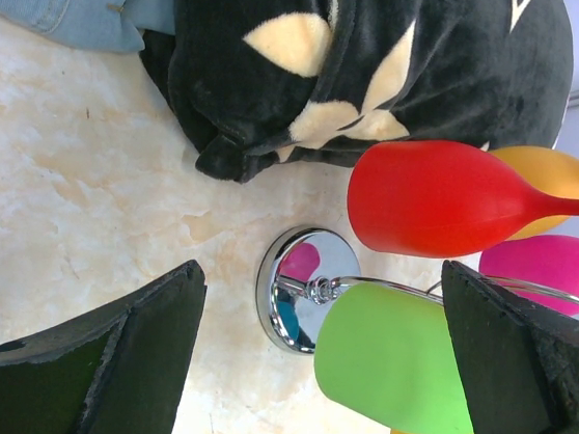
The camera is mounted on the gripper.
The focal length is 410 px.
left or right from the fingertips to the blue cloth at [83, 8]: Left.
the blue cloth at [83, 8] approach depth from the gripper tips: 23 cm.
